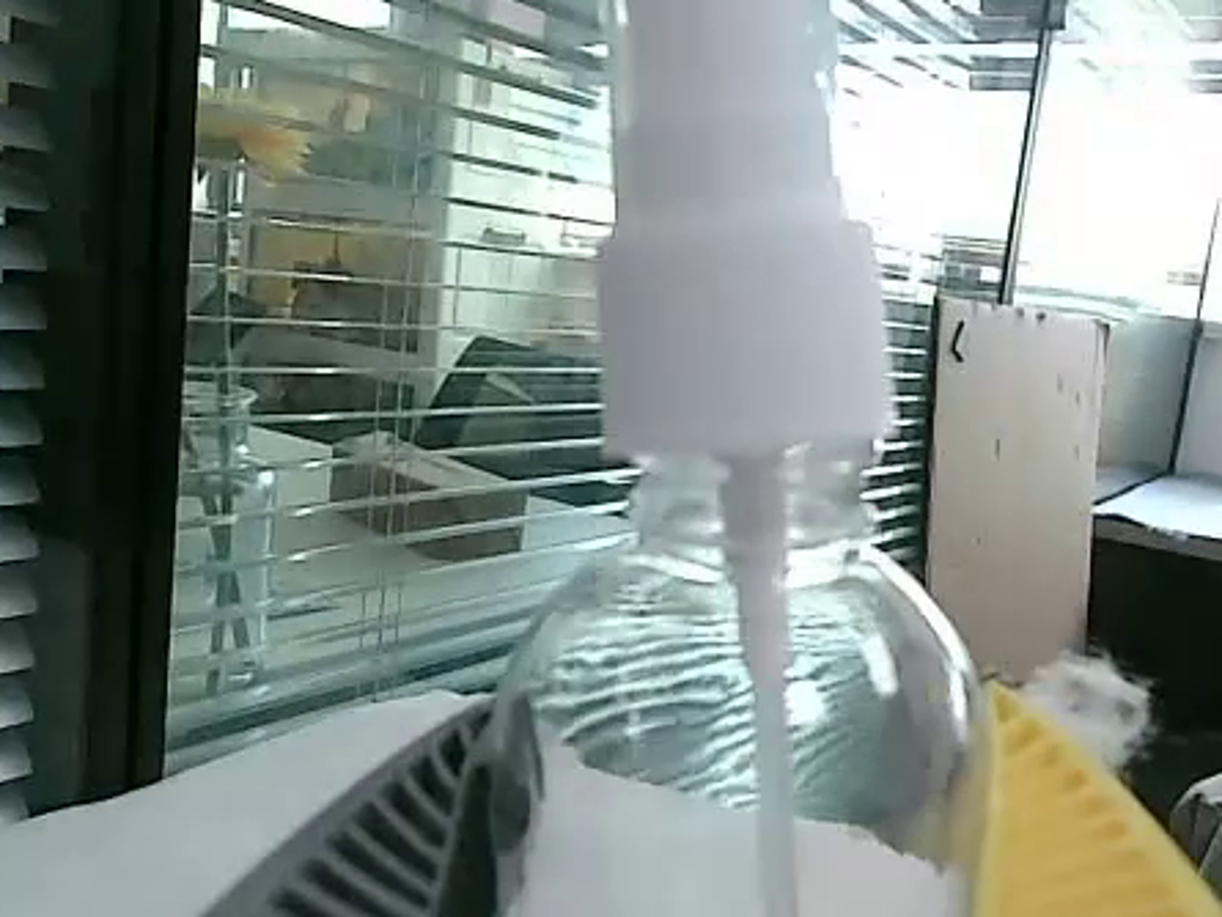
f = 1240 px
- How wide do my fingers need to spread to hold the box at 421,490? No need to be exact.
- I'd say 0.06 metres.
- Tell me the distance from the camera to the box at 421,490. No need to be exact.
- I'd estimate 0.74 metres.
